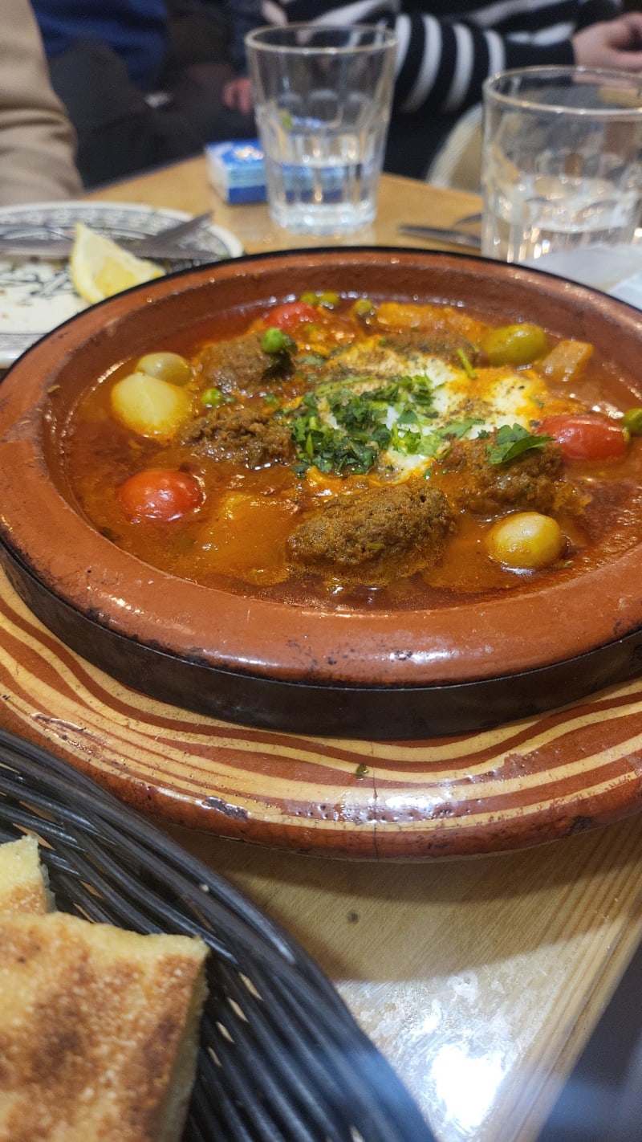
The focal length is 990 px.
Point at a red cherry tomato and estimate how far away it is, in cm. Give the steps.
Location: (587, 436)
Edges: (539, 426), (626, 446)
Size in the image = √((626 − 539)² + (446 − 426)²) = 89 px
Actual size ≈ 2.7 cm
Distance from the camera = focal length × actual size ÷ size in the image = 990 × 2.7 ÷ 89 = 30.0 cm
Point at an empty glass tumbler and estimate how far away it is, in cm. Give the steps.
Location: (323, 120)
Edges: (321, 26), (325, 232)
Size in the image = √((325 − 321)² + (232 − 26)²) = 206 px
Actual size ≈ 10.2 cm
Distance from the camera = focal length × actual size ÷ size in the image = 990 × 10.2 ÷ 206 = 49.0 cm
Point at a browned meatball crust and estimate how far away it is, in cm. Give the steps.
Location: (374, 533)
Edges: (287, 552), (452, 516)
Size in the image = √((452 − 287)² + (552 − 516)²) = 169 px
Actual size ≈ 4.5 cm
Distance from the camera = focal length × actual size ÷ size in the image = 990 × 4.5 ÷ 169 = 26.4 cm
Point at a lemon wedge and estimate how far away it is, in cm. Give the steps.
Location: (105, 267)
Edges: (71, 254), (161, 276)
Size in the image = √((161 − 71)² + (276 − 254)²) = 93 px
Actual size ≈ 3.9 cm
Distance from the camera = focal length × actual size ÷ size in the image = 990 × 3.9 ÷ 93 = 41.5 cm
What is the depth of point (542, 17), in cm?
68.6
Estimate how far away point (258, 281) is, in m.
0.37
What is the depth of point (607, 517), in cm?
28.1
